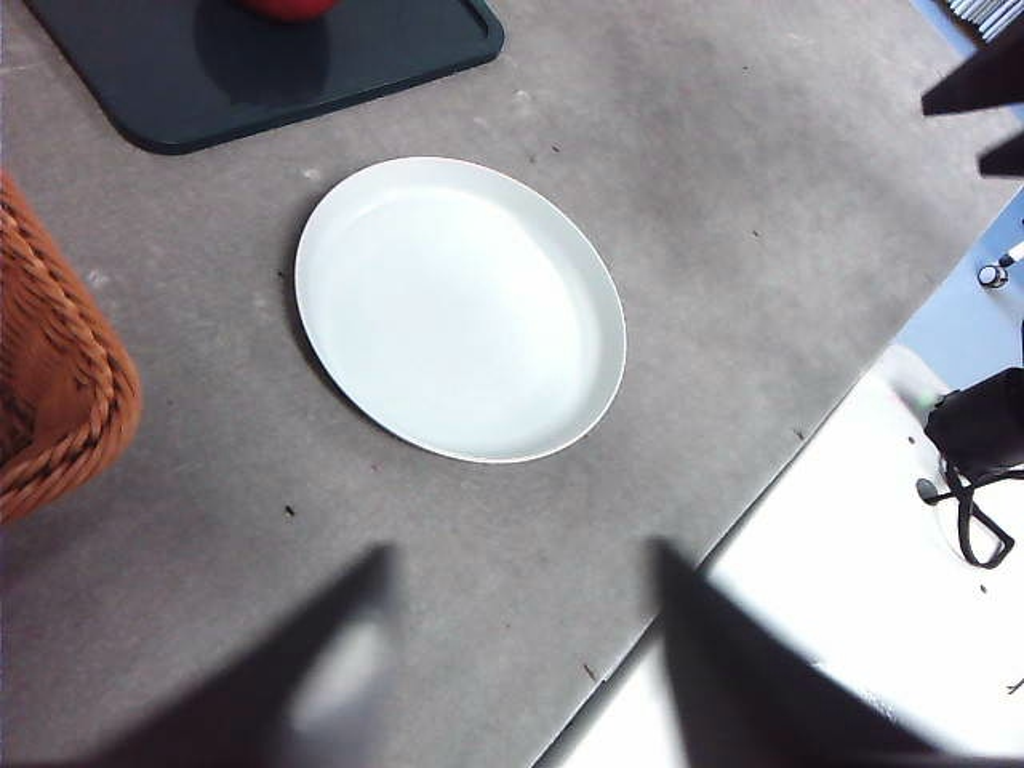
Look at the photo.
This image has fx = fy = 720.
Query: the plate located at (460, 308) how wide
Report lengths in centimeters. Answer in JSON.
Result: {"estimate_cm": 19}
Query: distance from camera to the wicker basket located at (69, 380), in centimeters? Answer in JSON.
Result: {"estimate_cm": 26}
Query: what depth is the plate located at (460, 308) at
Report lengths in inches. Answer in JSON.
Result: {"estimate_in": 16}
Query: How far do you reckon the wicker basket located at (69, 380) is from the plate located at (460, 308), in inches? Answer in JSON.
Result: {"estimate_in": 8}
